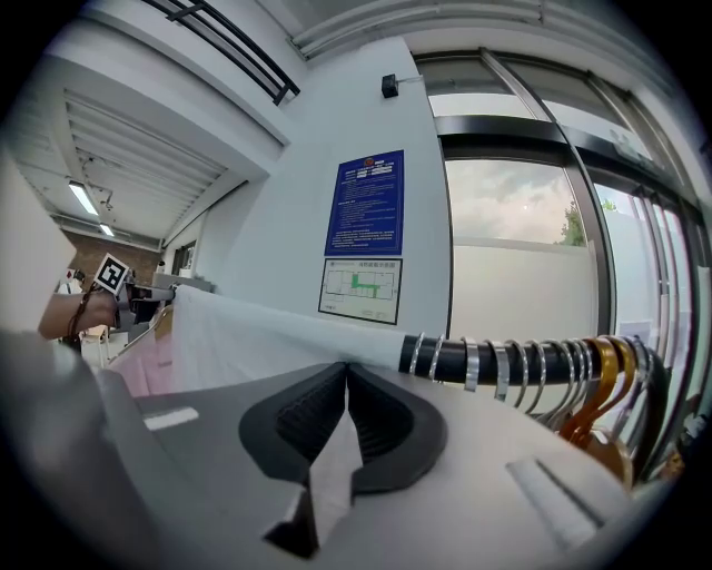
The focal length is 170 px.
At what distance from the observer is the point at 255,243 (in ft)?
2.966

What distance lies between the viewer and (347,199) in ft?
2.100

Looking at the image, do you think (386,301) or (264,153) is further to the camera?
(264,153)

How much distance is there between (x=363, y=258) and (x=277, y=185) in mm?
796

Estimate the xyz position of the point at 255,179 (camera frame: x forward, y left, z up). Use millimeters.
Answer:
(1038, 738, 759)

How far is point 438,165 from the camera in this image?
0.504 meters

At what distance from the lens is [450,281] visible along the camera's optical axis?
46.1 centimetres

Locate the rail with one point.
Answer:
(445, 360)

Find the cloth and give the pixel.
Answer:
(330, 473)

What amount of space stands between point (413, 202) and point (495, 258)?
0.538 metres

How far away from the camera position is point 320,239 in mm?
670

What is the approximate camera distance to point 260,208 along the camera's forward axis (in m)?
0.944

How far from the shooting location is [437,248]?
480 millimetres

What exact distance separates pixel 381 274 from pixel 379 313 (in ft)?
0.414

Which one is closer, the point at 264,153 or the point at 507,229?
the point at 507,229

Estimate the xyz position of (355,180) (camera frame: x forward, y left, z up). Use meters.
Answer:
(0.639, -0.005, 0.418)

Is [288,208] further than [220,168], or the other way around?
[220,168]

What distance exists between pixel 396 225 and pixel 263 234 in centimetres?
75.2

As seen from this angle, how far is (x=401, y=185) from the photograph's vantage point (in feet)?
1.812
